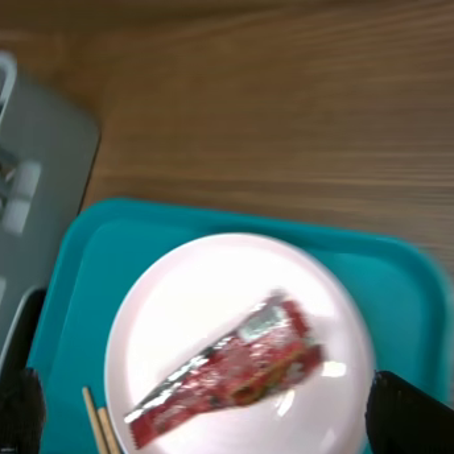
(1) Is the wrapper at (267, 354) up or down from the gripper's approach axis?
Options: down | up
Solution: down
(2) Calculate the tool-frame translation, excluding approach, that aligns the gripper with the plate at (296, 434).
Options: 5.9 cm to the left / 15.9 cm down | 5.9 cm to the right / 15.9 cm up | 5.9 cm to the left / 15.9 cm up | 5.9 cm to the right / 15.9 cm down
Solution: 5.9 cm to the right / 15.9 cm down
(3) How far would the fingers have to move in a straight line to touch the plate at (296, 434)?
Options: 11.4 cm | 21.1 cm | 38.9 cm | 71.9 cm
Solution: 21.1 cm
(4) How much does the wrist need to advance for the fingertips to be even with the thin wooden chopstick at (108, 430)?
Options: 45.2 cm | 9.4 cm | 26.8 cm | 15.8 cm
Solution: 15.8 cm
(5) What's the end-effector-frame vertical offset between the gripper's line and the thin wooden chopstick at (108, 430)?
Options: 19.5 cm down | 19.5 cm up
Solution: 19.5 cm down
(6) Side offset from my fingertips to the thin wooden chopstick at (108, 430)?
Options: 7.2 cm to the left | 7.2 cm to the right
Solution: 7.2 cm to the left
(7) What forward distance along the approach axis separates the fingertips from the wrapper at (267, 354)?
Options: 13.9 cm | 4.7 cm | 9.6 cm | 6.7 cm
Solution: 13.9 cm
